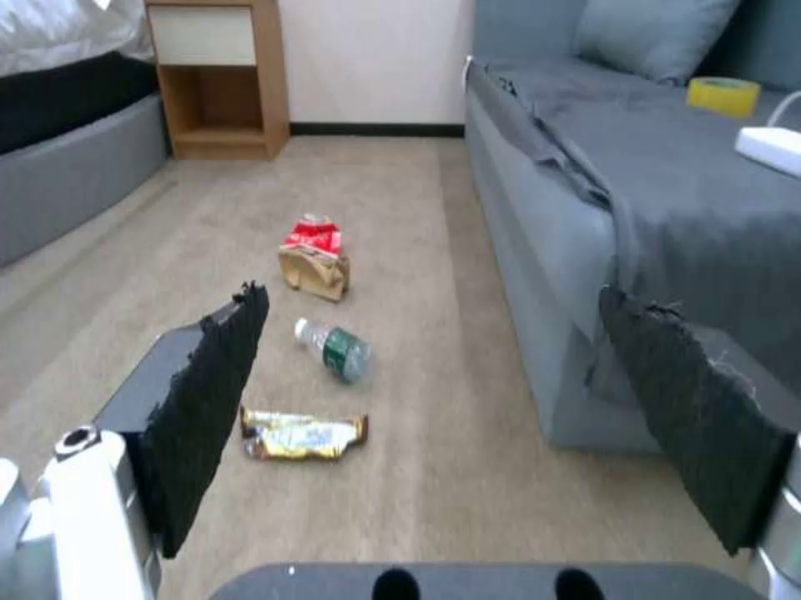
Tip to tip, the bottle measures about 16.1 cm.
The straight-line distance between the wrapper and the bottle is 13.0 cm.
